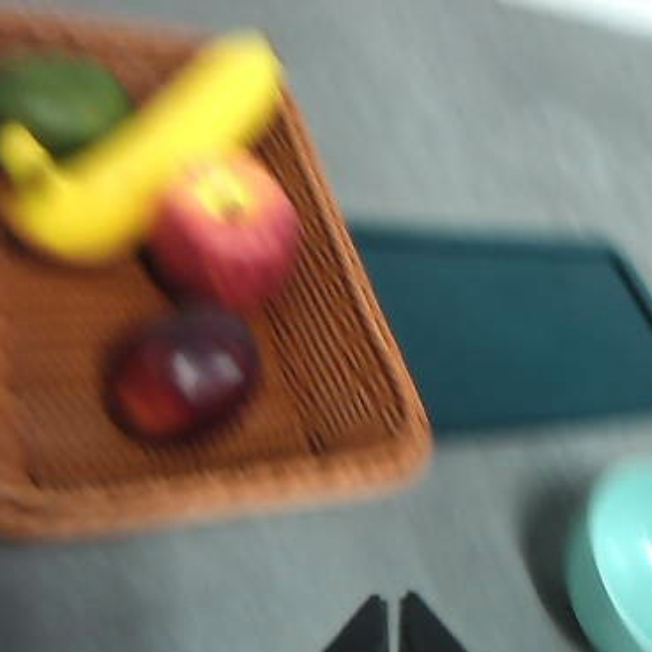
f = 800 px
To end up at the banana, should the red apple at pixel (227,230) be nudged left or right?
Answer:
left
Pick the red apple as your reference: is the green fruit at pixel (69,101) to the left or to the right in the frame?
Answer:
left
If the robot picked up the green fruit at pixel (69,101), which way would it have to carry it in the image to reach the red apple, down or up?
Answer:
down
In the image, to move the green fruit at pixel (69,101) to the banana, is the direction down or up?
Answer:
down
